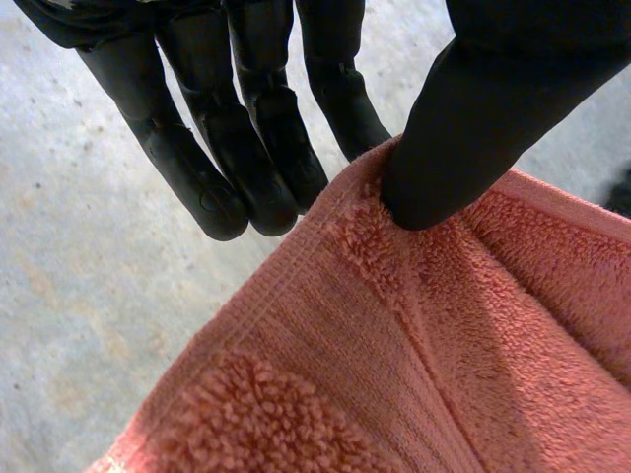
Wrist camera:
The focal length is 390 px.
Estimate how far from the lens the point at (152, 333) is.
~25.6 inches.

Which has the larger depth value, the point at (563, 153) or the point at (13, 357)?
The point at (563, 153).

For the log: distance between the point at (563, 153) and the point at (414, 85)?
~17.7 inches.

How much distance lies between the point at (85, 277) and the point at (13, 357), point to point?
~6.1 inches.

